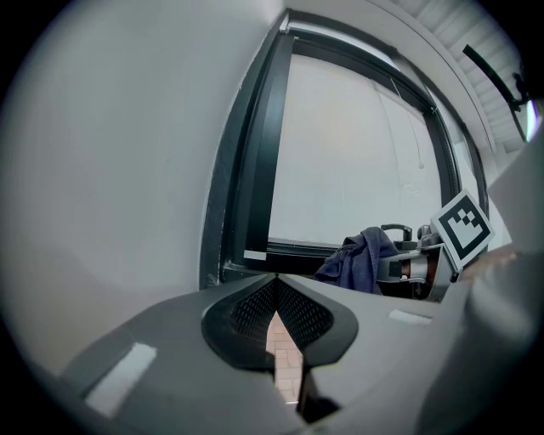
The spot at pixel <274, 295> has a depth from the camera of 4 inches.
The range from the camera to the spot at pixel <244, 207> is 7 inches.
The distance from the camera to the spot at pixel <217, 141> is 7 inches.
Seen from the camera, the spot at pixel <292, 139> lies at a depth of 12 inches.
